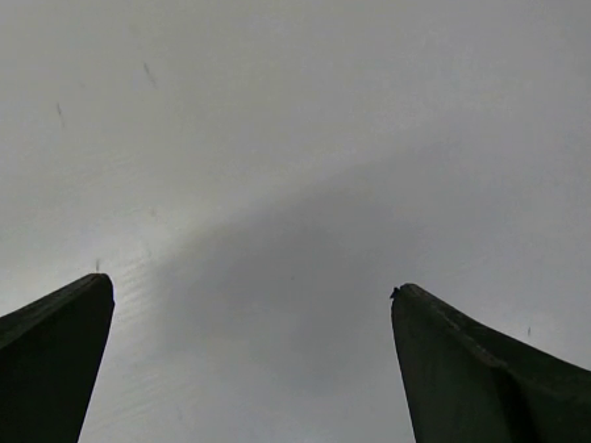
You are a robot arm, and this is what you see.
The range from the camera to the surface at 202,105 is 35.0 cm.
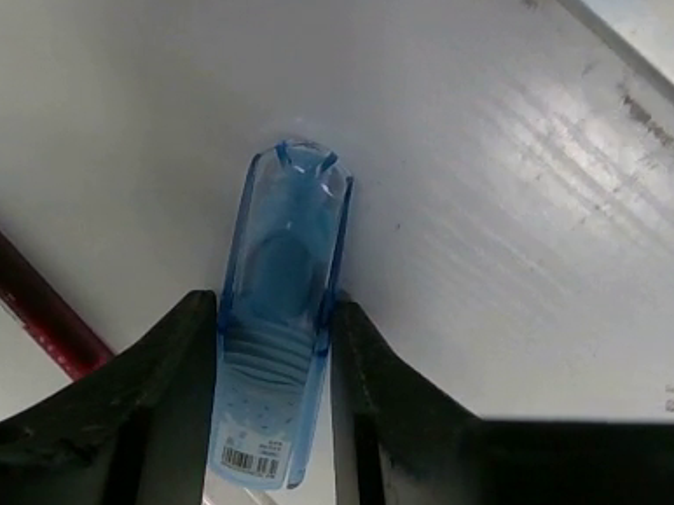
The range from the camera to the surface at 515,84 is 12.4 cm.
